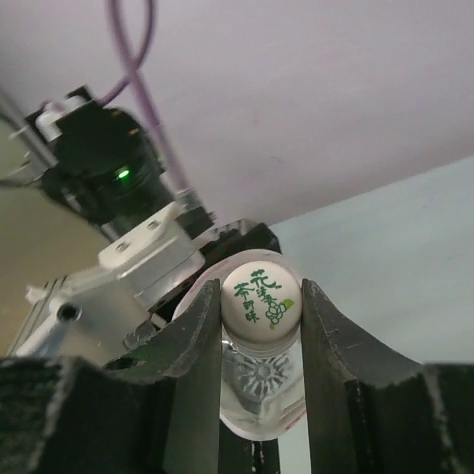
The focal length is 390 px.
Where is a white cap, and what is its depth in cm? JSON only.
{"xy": [260, 290], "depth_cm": 13.1}
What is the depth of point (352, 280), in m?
0.669
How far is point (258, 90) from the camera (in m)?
0.743
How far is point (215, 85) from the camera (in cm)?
73.2
